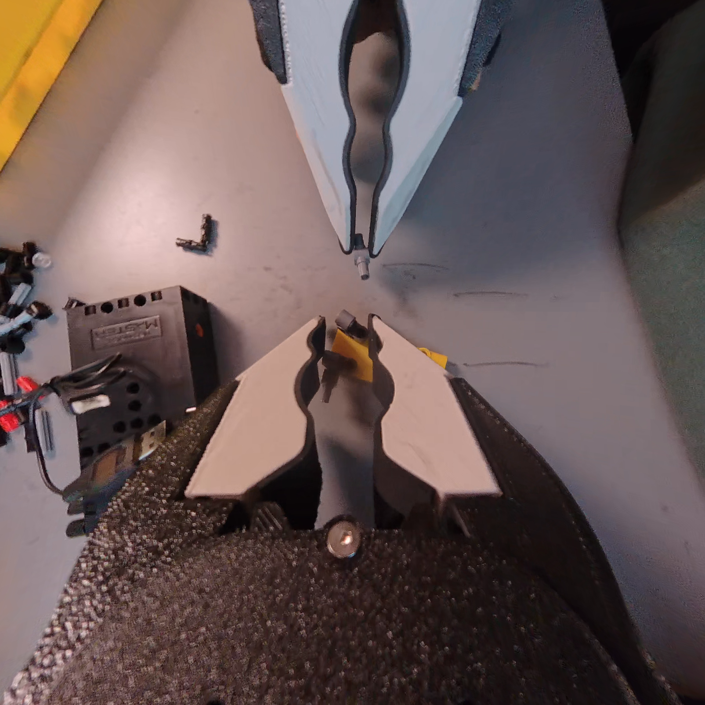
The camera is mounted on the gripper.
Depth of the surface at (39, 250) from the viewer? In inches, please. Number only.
6.8
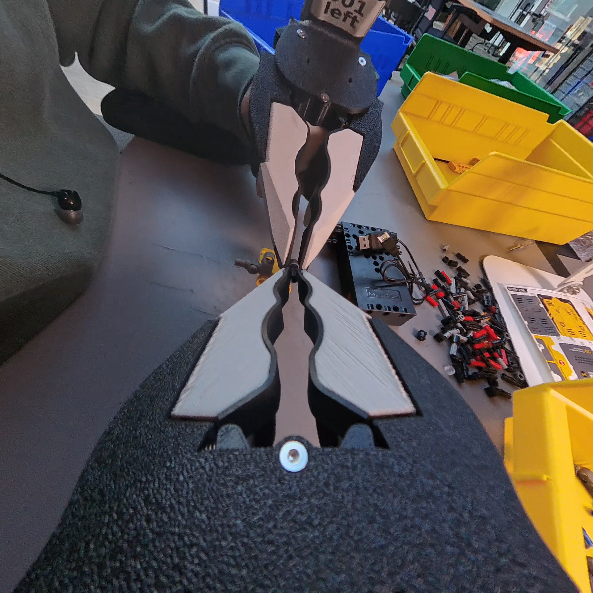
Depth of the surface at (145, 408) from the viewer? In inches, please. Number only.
2.5
